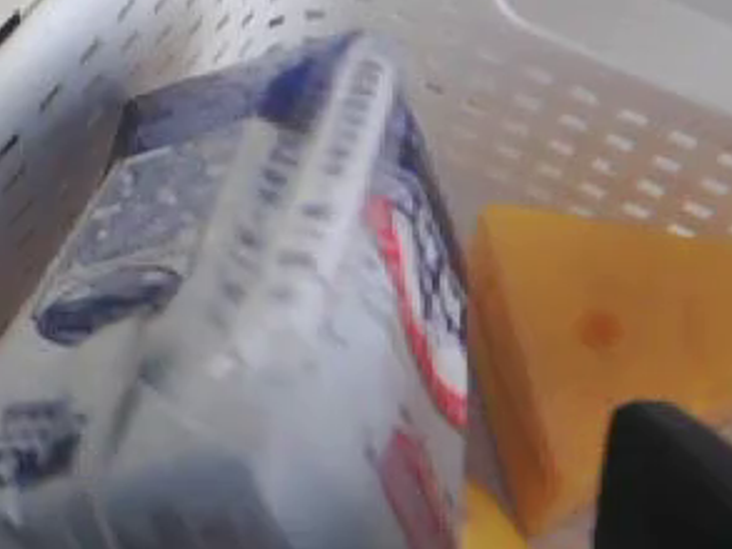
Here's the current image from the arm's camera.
- Point to the basket, then give the depth in mm.
- x=638, y=46, 215 millimetres
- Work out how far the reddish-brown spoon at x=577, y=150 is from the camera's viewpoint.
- No reddish-brown spoon visible
